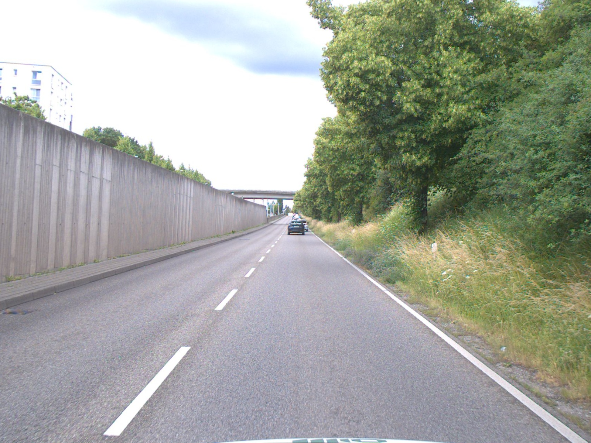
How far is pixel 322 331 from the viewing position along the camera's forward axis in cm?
837

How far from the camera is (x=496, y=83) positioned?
17.3 meters

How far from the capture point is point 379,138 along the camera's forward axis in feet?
61.9

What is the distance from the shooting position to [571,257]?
9.67 meters

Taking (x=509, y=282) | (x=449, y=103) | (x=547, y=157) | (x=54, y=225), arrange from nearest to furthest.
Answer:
(x=509, y=282) < (x=547, y=157) < (x=54, y=225) < (x=449, y=103)

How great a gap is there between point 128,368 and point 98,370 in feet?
1.00

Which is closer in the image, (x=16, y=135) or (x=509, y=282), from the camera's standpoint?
(x=509, y=282)

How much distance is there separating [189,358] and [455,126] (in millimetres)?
12887

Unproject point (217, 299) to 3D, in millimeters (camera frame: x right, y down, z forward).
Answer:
(-1493, 1441, 11509)

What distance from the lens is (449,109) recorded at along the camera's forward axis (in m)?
17.5

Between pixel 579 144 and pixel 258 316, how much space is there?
238 inches

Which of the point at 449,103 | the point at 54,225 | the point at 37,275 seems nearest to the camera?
the point at 37,275

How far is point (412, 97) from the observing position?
58.2ft

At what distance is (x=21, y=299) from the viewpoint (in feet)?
34.3

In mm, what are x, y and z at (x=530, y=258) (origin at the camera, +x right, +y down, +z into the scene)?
(4115, 624, 10335)

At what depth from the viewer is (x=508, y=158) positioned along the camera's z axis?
45.5ft

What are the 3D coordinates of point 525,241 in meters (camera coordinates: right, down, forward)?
(4.41, 0.37, 11.36)

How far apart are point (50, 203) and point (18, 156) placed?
1810 mm

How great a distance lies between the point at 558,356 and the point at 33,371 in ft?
18.2

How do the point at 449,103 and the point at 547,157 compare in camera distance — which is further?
the point at 449,103

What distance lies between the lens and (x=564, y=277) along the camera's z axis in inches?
372

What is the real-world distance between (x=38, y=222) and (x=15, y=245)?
118 cm

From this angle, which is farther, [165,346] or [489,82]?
[489,82]
